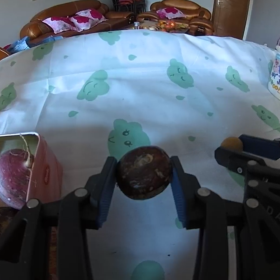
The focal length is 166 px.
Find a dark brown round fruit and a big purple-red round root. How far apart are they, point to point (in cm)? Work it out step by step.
Dark brown round fruit: at (144, 172), depth ≈ 9.7 cm
Big purple-red round root: at (12, 178), depth ≈ 8.4 cm
Offset across the image ≈ 9.4 cm
Depth offset = 9.7 − 8.4 = 1.3 cm
Distance = √(offset across the image² + depth offset²) = √(9.4² + 1.3²) = 9.5 cm
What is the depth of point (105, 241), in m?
0.101
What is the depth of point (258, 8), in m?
2.346
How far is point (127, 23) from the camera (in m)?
2.780
